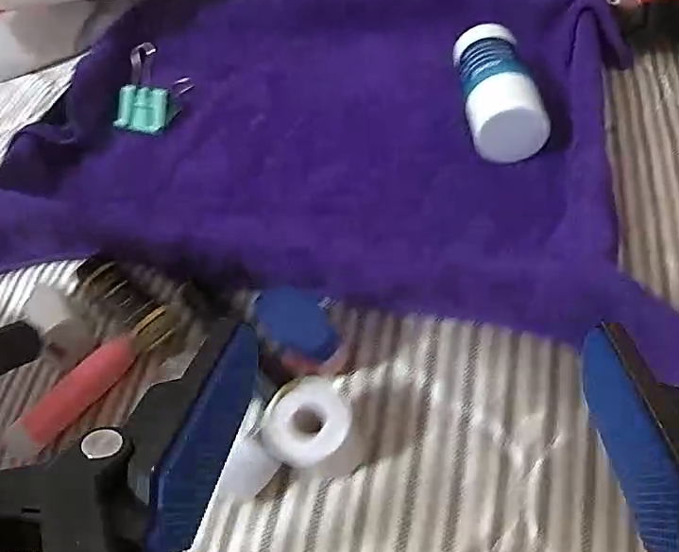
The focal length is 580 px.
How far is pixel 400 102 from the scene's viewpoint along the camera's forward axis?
31.0 centimetres

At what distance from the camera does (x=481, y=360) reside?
0.22 m

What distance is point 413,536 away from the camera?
0.19 m

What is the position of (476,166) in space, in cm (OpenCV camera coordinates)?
(6.6, -5.2, 27.1)

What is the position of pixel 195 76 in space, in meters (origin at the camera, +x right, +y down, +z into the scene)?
(-0.101, -0.132, 0.369)

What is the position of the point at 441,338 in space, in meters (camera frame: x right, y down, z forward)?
(0.040, 0.026, 0.229)

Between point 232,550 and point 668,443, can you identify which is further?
point 232,550

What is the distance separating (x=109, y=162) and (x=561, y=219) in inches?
10.42

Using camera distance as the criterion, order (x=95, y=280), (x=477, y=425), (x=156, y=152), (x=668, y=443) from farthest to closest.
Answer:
1. (x=156, y=152)
2. (x=95, y=280)
3. (x=477, y=425)
4. (x=668, y=443)

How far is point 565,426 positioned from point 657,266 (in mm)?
84

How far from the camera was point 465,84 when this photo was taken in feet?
0.90

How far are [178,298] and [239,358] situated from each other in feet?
0.51

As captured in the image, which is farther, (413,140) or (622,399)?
(413,140)

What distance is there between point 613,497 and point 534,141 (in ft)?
0.54

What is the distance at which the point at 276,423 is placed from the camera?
0.19 m

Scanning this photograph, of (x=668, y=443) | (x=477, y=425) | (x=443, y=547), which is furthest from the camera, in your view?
(x=477, y=425)

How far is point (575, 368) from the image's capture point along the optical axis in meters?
0.21

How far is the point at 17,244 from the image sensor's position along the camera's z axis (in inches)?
11.85

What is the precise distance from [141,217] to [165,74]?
0.569 ft

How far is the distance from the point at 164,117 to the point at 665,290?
293mm

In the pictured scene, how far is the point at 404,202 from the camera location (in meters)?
0.27

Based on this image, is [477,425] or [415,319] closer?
[477,425]

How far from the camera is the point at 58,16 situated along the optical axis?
401mm
